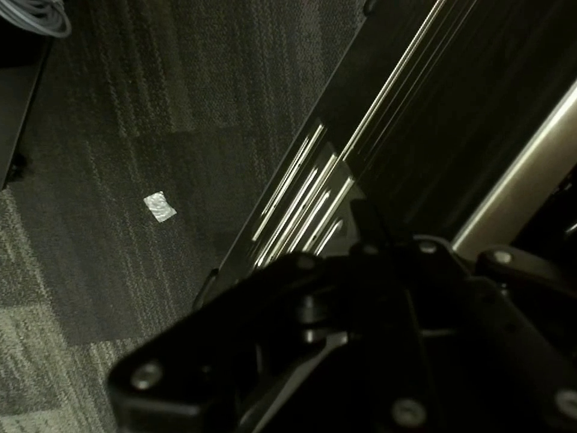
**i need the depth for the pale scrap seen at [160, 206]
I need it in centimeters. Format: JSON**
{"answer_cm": 103.7}

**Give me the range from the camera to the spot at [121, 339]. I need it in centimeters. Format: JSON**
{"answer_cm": 118.5}

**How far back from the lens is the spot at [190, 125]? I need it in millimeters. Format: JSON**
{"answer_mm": 965}

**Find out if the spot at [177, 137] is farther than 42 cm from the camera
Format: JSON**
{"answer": true}

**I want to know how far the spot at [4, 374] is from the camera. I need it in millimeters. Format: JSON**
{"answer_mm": 1226}

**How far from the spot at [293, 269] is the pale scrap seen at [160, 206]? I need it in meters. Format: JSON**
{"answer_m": 0.961}

